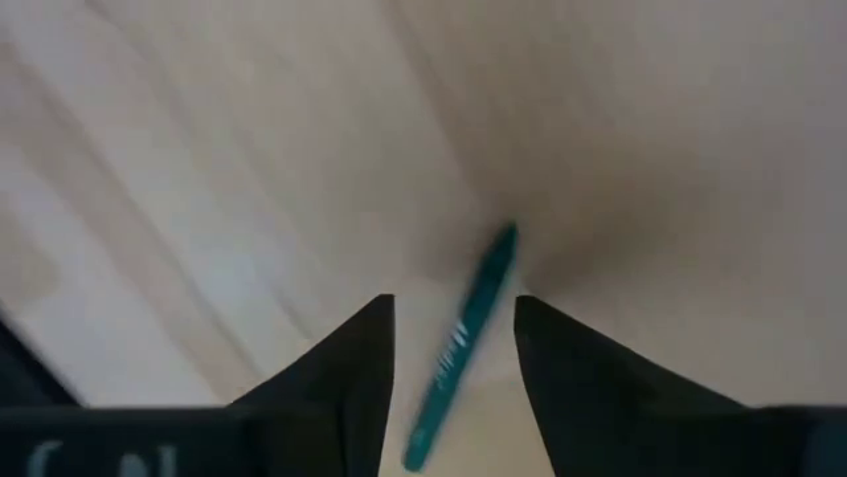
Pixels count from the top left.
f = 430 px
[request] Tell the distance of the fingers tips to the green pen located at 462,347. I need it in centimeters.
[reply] ~2.0 cm
